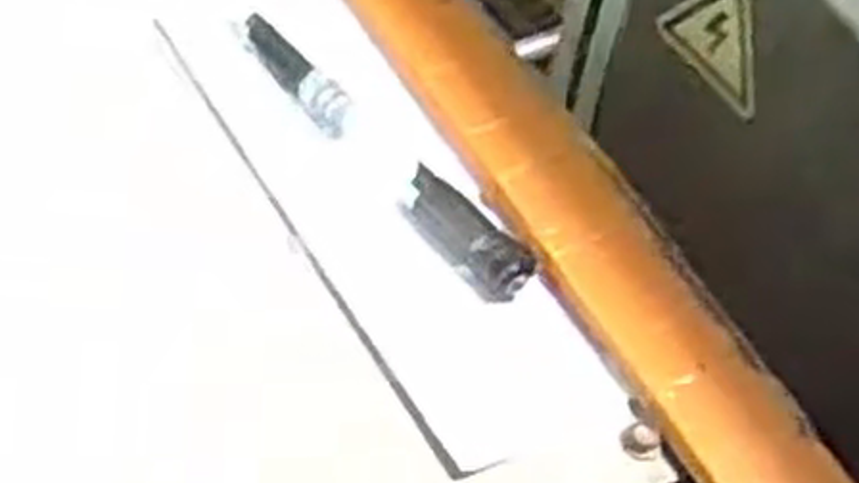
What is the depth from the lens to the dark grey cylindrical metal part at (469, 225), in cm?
42.6
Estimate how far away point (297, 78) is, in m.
0.461
